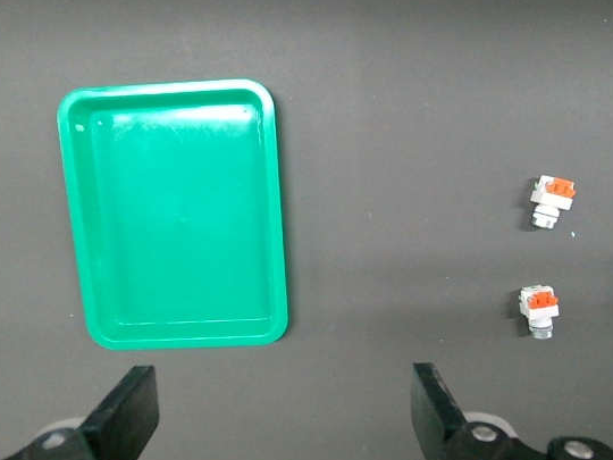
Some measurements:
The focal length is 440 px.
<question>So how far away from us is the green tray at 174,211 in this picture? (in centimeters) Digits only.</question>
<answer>57.3</answer>
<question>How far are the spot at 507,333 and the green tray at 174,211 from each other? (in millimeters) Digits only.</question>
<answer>471</answer>
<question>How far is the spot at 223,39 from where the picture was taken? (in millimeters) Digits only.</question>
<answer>535</answer>
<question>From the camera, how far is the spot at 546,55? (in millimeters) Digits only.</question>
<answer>522</answer>
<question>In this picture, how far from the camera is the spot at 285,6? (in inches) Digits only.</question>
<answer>20.7</answer>
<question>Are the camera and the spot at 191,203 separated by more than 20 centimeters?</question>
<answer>Yes</answer>
